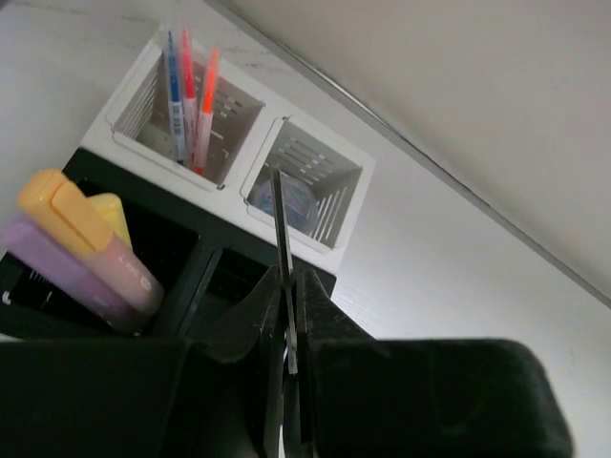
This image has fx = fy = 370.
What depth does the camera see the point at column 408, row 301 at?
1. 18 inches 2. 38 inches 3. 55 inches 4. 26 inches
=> 1
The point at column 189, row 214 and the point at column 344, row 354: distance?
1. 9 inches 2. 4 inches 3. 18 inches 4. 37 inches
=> 1
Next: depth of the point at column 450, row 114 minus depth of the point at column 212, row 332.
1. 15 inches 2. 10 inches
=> 1
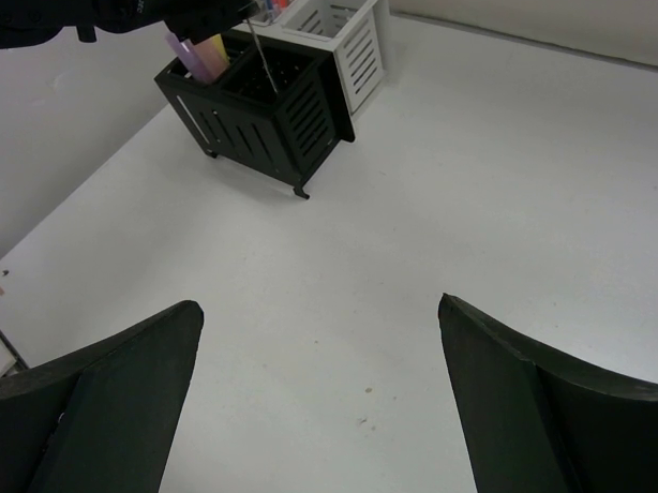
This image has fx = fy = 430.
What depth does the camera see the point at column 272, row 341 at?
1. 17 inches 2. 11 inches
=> 1
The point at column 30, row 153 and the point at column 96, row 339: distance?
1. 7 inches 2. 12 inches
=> 2
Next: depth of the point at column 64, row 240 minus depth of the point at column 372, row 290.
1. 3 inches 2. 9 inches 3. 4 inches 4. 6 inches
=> 4
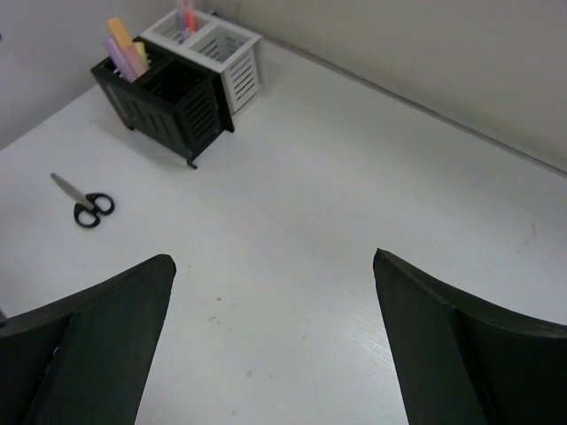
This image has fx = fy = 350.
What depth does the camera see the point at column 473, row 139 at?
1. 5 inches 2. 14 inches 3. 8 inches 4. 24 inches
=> 4
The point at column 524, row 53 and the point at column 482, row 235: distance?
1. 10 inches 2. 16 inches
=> 1
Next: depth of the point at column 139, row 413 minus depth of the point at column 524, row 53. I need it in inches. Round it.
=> -3 inches.
